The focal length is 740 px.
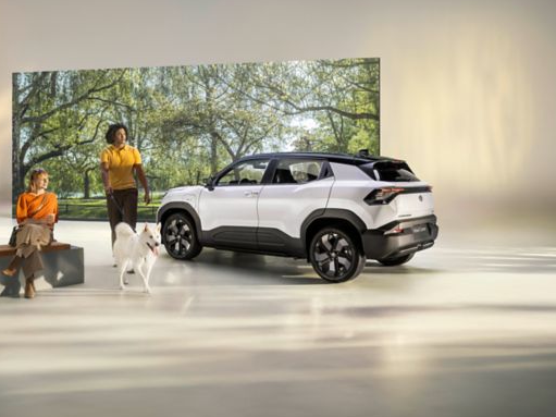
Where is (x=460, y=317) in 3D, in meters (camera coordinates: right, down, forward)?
(1.55, 0.92, 6.24)

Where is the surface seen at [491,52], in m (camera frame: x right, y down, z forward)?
(4.30, -3.14, 14.80)

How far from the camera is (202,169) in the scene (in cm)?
1651

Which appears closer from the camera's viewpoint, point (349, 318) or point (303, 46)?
point (349, 318)

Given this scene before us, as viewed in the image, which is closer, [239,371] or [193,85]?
[239,371]

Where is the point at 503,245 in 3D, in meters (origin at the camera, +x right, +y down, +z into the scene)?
(3.66, 0.60, 11.96)

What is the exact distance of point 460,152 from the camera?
15029 mm

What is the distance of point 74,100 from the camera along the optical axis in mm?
17585

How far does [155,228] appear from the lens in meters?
7.18

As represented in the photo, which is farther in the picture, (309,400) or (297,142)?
(297,142)

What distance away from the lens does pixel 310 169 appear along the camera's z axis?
27.3 feet

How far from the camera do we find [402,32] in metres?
15.3

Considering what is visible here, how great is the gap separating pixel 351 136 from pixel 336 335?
10253 mm

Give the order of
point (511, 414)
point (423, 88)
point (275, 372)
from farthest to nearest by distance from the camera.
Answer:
point (423, 88) → point (275, 372) → point (511, 414)

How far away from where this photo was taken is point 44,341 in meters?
5.30

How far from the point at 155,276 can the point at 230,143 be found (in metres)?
8.24

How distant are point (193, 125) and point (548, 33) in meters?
7.76

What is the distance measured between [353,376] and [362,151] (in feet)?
14.1

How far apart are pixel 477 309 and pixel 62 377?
3.76m

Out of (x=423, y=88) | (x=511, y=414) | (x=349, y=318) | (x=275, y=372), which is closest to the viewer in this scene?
(x=511, y=414)

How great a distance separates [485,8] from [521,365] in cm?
1169

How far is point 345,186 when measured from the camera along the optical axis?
7.88 m

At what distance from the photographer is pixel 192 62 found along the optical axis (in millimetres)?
16840
